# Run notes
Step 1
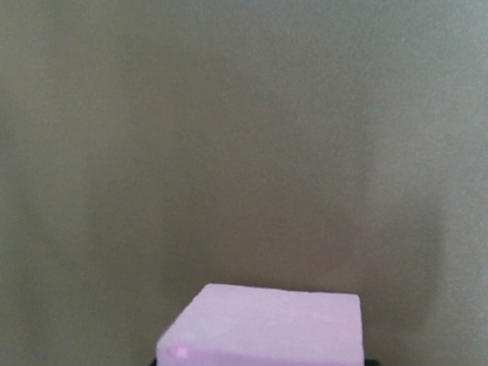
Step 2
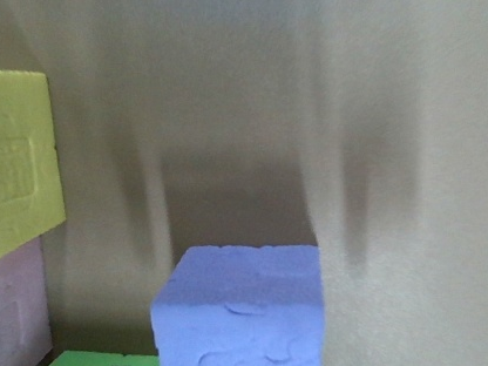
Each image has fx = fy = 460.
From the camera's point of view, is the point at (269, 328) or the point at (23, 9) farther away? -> The point at (23, 9) is further away.
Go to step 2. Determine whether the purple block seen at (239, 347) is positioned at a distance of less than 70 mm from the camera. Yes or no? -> no
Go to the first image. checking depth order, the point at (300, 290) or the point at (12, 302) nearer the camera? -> The point at (300, 290) is nearer the lens.
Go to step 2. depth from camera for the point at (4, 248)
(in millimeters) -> 167 mm or so.
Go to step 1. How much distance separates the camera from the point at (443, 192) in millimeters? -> The depth is 164 mm.
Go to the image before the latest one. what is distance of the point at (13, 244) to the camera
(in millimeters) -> Depth: 226 mm.
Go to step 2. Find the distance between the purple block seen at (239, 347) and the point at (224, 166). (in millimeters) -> Estimated: 82 mm.
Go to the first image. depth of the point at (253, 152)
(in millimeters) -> It's about 187 mm away.
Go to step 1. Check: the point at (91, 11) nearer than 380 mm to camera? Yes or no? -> yes
